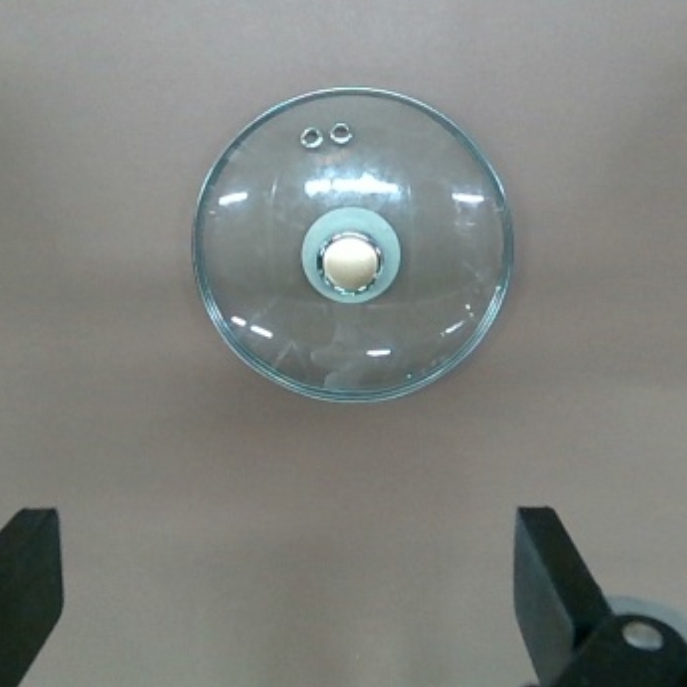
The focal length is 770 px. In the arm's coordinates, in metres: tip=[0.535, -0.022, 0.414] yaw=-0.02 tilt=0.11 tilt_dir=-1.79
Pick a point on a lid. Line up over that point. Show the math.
Lid: pixel (357, 239)
Going straight down, the gripper lands at: (336, 212)
Gap right in the image ≈ 0.015 m
Gap up in the image ≈ -0.015 m
Image right, in the arm's axes = (cos(yaw), sin(yaw)) = (cos(-0.02), sin(-0.02)) = (1.000, -0.020)
Image up, in the arm's axes = (-sin(yaw), cos(yaw)) = (0.020, 1.000)
Move = gap right * image right + gap up * image up = 0.015 * (1.000, -0.020) + (-0.015) * (0.020, 1.000) = (0.015, -0.015) m
Target = tip + move = (0.535, -0.022) + (0.015, -0.015) = (0.550, -0.037) m
Distance to move = sqrt(0.015^2 + (-0.015)^2) = 0.021 m
Lined up to begin with (within 0.02 m)? 0.021 >= 0.02, so no
